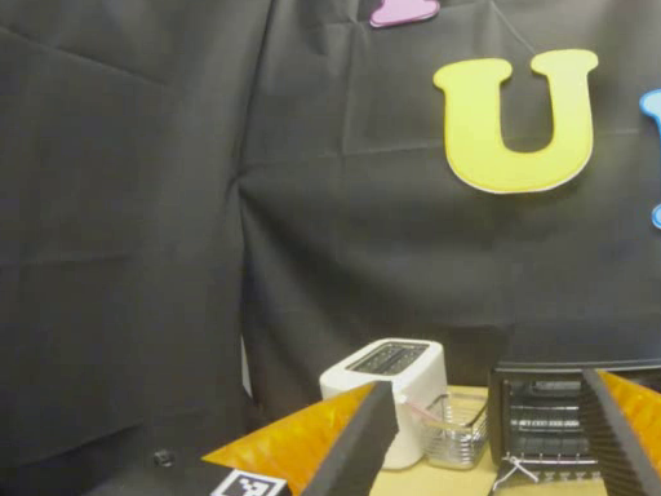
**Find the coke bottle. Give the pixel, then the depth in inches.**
not in this picture

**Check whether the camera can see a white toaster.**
yes

